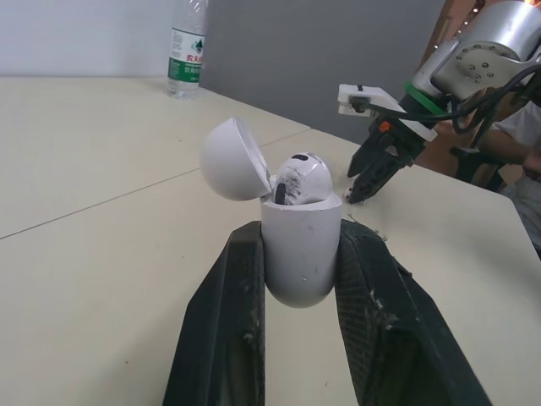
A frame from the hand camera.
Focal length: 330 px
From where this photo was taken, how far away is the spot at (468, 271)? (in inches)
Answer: About 13 in.
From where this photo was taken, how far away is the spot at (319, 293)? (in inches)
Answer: About 3 in.
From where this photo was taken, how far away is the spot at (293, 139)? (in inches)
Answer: About 23 in.
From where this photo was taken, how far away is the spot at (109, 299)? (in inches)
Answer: About 8 in.
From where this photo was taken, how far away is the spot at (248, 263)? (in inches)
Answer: About 3 in.
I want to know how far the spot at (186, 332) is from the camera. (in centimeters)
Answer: The depth is 6 cm.
